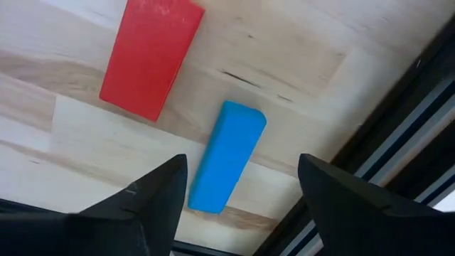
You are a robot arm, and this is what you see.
Prompt: Should the red block at pixel 160,21 be moved right in order to line up with the stationary gripper? Yes or no?
Response: Yes.

Prompt: Toward the red block at pixel 160,21: must the blue block at pixel 240,121 shift left or right in the frame?
Response: Left.

Prompt: Answer down or up: on screen, which way is the blue block at pixel 240,121 from the red block at pixel 160,21?
Response: Down.

